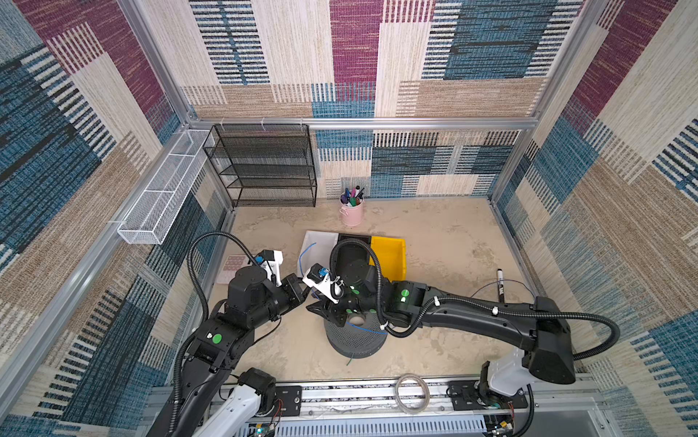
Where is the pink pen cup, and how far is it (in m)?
(351, 216), 1.095 m
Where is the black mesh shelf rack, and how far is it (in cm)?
(261, 165), 112.8 cm
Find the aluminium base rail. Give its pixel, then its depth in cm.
(424, 409), 72.5 cm
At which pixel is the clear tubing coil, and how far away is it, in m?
(408, 410), 0.708 m
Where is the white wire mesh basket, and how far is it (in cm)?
(149, 221), 71.2 cm
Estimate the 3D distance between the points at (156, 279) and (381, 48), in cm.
93.4
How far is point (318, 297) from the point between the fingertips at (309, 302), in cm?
2.3
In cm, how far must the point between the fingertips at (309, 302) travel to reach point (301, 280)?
10.7
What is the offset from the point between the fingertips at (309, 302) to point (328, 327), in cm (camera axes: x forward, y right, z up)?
12.5, 3.5, -10.7
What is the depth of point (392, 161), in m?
1.140
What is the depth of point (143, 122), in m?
0.771
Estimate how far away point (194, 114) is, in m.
0.948
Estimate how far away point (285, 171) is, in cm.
115.5
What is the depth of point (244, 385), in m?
0.636
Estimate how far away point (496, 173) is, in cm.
119.4
